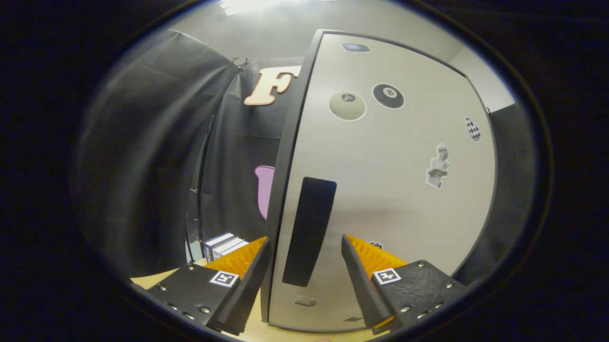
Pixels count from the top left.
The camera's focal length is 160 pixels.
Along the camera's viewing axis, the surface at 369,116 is 16.0 cm out.
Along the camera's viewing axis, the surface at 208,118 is 70.3 cm out.
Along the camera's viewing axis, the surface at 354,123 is 16.3 cm out.
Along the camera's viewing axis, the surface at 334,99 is 16.7 cm out.
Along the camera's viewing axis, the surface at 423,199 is 14.7 cm out.
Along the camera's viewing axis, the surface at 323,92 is 17.0 cm out.
